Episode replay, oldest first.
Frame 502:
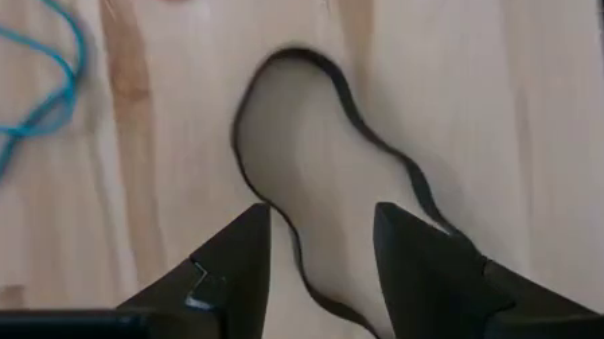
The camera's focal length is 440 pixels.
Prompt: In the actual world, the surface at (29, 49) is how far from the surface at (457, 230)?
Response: 20.1 centimetres

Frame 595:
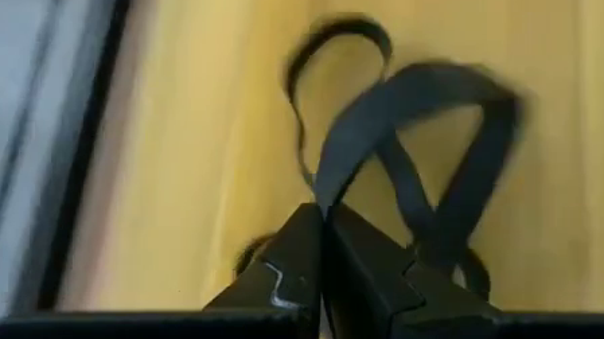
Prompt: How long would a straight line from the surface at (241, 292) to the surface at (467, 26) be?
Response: 18.6 centimetres

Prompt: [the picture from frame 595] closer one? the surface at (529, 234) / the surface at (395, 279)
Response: the surface at (395, 279)

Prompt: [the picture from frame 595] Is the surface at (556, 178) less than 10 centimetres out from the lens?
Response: no

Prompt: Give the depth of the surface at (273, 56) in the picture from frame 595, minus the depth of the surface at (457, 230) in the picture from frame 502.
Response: 3.5 centimetres

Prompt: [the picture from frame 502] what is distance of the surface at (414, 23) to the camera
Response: 19.6 centimetres

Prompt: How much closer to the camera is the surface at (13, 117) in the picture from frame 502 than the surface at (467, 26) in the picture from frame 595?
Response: 3.3 centimetres

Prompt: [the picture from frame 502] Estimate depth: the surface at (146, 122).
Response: 18.0 centimetres

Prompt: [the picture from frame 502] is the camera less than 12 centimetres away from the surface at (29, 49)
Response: no

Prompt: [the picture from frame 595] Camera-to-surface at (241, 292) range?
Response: 6.4 centimetres

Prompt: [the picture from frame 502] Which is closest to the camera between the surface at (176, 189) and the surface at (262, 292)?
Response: the surface at (262, 292)

